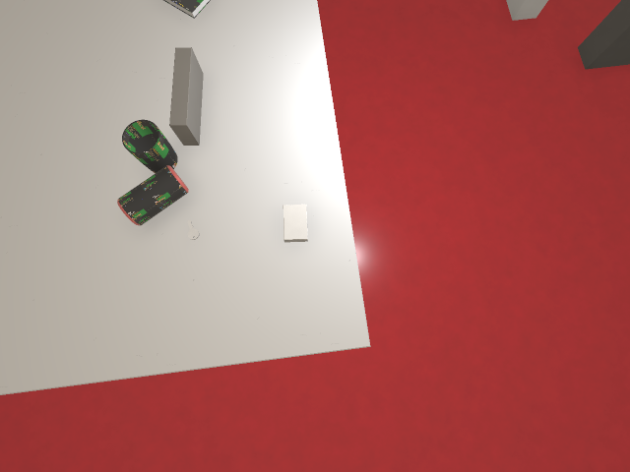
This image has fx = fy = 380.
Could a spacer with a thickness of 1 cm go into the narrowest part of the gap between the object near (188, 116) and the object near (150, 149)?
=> yes
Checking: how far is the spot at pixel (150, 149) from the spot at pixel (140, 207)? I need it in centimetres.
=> 11 cm
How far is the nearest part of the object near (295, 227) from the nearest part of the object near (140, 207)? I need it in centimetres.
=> 19 cm
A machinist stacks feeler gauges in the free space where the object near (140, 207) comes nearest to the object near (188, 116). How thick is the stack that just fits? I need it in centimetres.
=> 7 cm
